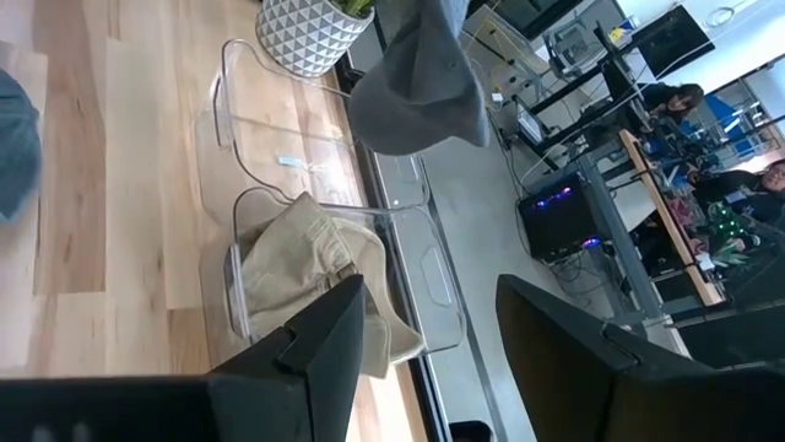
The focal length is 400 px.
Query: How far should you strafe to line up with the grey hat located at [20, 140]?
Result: left by 30.3 cm
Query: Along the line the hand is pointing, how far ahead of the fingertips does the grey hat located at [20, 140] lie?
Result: about 20.9 cm
